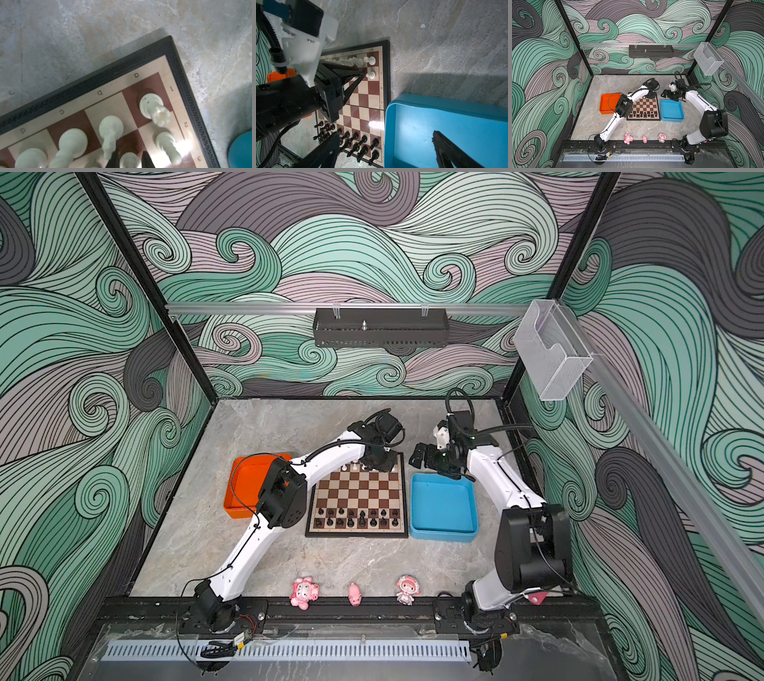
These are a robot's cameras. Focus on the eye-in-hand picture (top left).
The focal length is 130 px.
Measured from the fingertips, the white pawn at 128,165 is 0.007 meters away.
